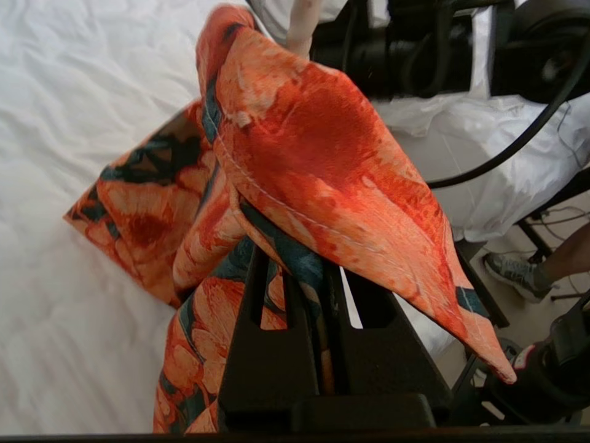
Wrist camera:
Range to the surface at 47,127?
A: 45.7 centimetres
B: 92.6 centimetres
A: 45.7 centimetres
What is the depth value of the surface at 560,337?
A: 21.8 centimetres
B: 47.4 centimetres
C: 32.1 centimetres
B: 47.4 centimetres
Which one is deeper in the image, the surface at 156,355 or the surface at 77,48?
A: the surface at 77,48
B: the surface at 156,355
A: the surface at 77,48
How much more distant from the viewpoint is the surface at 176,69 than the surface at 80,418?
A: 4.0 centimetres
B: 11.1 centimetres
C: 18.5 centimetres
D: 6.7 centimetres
C: 18.5 centimetres
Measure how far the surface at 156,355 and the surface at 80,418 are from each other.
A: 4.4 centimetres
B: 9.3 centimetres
B: 9.3 centimetres
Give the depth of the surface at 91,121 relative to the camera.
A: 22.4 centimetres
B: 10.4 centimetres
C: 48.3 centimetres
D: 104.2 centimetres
C: 48.3 centimetres
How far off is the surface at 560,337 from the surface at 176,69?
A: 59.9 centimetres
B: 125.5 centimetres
A: 59.9 centimetres
